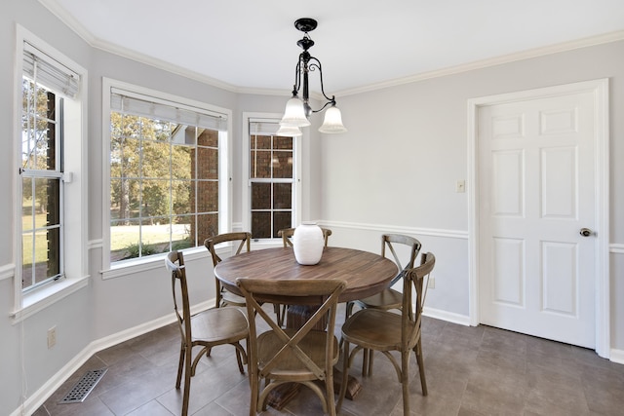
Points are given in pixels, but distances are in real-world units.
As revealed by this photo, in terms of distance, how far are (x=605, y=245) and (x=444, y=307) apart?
138cm

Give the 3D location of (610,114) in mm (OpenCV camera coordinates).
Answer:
(2297, -719, 2314)

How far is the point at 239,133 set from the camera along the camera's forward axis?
3506mm

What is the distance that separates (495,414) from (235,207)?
2897 mm

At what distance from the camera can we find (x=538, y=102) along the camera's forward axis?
2613mm

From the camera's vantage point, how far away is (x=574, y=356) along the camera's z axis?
2.36 meters

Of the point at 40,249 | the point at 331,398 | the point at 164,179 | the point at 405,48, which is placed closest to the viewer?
the point at 331,398

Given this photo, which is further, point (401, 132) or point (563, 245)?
point (401, 132)

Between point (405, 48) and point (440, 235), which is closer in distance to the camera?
point (405, 48)

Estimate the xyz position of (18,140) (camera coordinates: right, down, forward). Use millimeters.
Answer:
(-1636, -374, 1676)

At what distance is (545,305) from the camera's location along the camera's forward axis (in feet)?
8.65

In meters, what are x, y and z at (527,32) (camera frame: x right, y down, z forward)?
(1.62, -1.32, 2.26)

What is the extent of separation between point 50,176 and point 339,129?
2037mm

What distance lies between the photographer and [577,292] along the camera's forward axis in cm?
251

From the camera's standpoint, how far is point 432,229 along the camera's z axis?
3078mm

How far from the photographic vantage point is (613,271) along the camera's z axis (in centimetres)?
232

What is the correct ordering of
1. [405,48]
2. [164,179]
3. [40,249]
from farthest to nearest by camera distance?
1. [164,179]
2. [405,48]
3. [40,249]

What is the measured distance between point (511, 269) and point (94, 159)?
3716 mm

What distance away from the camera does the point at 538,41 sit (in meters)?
2.40

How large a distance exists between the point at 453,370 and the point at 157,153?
123 inches

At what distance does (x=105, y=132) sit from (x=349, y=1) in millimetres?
2116

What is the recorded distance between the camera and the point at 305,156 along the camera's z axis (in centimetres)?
370

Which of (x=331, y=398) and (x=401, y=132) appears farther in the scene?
(x=401, y=132)
